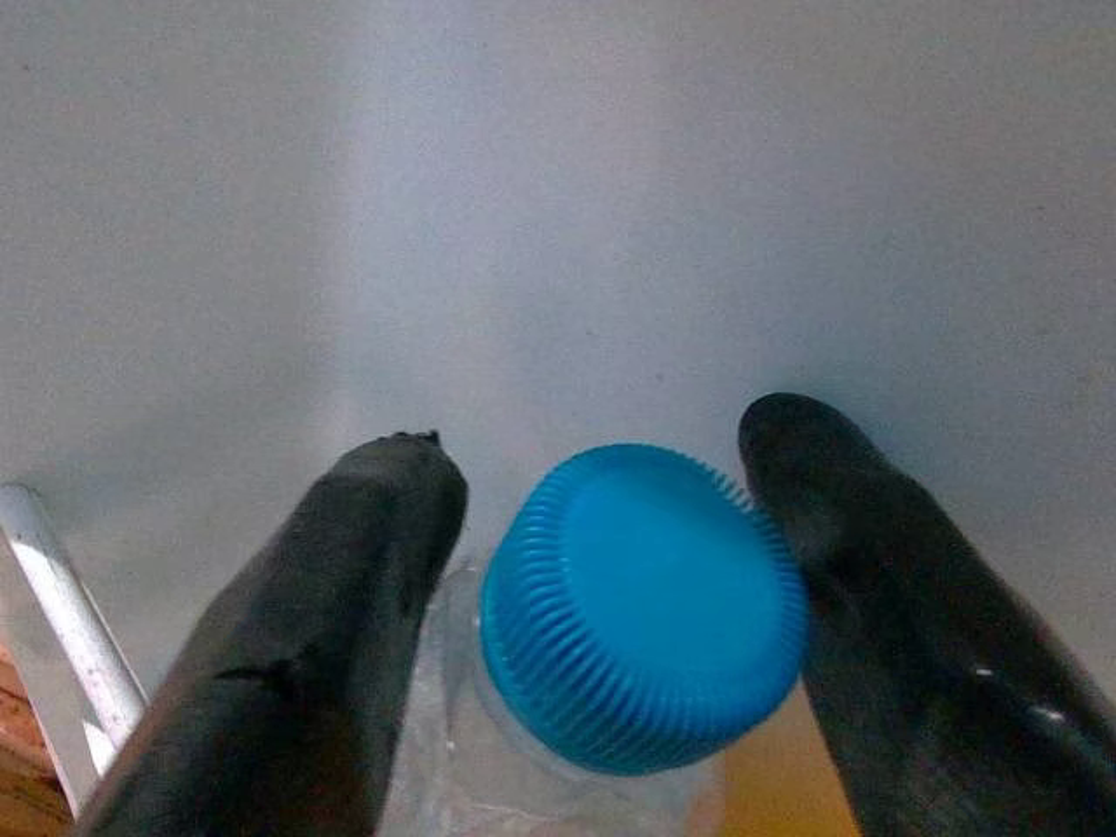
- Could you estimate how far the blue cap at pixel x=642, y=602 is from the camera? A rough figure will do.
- about 7cm
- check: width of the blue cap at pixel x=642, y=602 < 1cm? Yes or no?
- no
